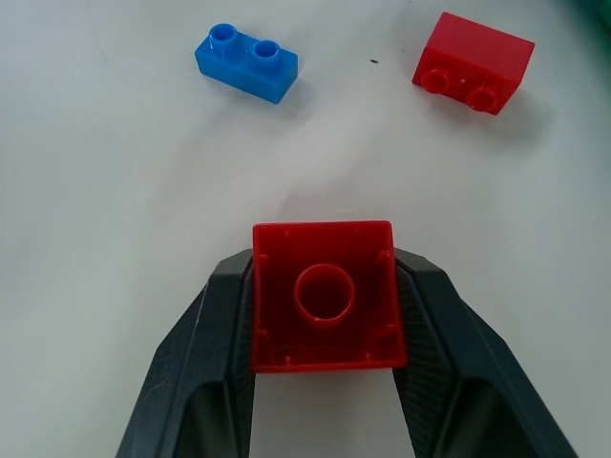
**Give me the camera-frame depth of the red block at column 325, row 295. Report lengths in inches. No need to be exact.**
3 in.

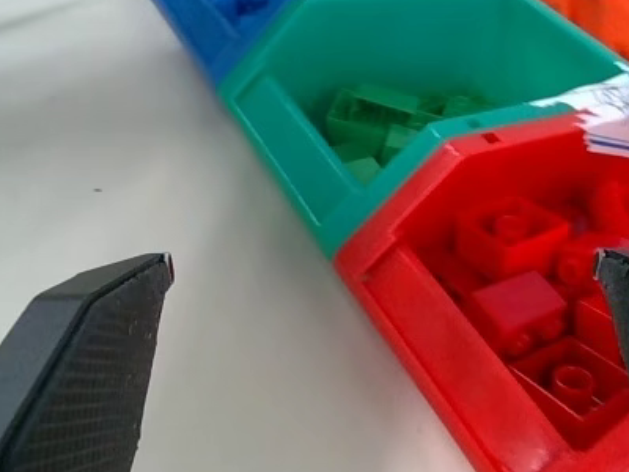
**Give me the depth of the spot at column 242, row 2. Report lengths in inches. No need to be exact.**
16 in.

